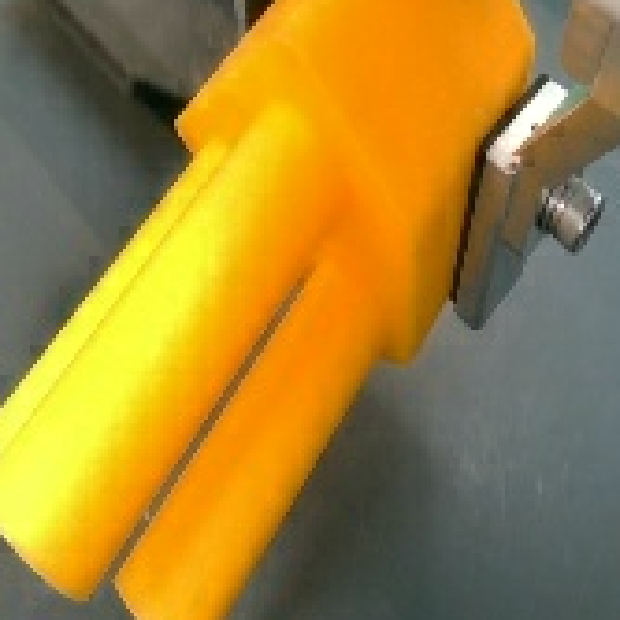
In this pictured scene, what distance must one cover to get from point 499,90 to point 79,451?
0.093 m

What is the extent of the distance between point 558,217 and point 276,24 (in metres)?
0.060

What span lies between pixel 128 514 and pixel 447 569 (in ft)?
0.350

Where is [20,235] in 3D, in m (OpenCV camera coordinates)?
(-0.108, -0.021, 0.223)

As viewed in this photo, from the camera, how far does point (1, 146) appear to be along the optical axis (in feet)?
0.794

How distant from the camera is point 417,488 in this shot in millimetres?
176

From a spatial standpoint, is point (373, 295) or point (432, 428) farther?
point (432, 428)

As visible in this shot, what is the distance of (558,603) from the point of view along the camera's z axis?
0.160 m

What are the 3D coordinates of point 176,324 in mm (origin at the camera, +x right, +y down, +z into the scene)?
(-21, 2, 91)

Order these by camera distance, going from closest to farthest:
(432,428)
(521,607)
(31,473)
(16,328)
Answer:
(31,473) → (521,607) → (432,428) → (16,328)

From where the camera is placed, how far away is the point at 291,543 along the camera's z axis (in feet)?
0.563

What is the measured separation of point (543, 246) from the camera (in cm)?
20.7

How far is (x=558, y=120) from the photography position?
0.334ft

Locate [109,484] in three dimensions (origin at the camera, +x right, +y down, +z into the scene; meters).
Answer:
(-0.029, 0.019, 0.087)

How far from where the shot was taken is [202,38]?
0.252m

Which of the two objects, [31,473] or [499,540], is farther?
[499,540]

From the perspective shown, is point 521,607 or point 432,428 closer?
point 521,607

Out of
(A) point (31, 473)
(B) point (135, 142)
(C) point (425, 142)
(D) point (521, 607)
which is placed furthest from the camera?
(B) point (135, 142)

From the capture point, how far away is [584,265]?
8.00 inches

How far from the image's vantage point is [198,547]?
4.05 inches

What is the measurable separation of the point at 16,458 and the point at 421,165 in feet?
0.246

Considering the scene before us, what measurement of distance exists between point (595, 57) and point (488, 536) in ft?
0.364
